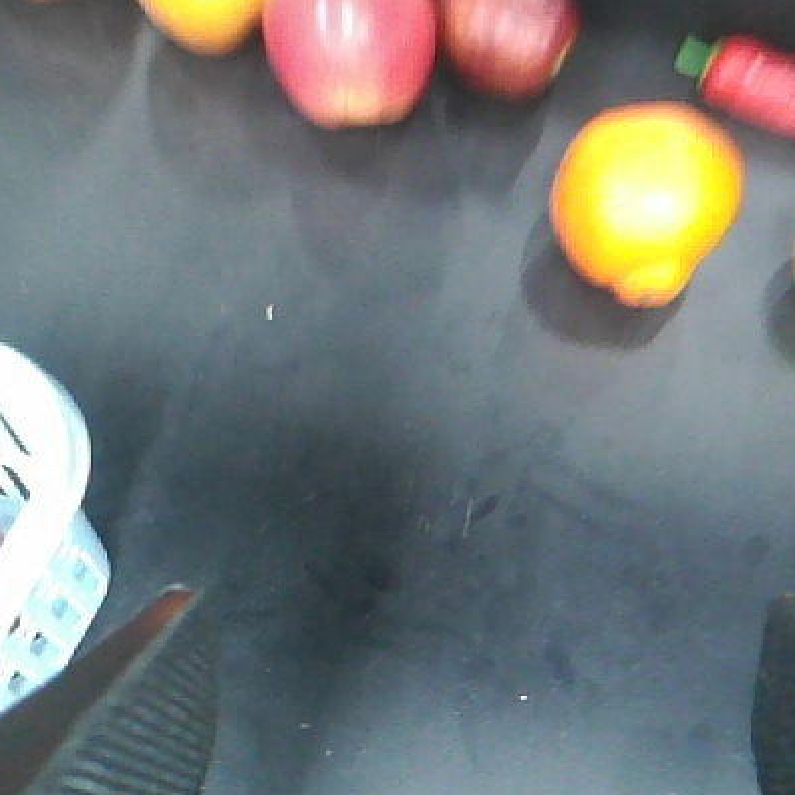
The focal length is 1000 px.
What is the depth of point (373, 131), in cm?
58.9
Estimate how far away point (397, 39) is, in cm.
52.7
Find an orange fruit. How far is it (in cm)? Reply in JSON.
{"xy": [645, 202], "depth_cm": 48.6}
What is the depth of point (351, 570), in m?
0.474
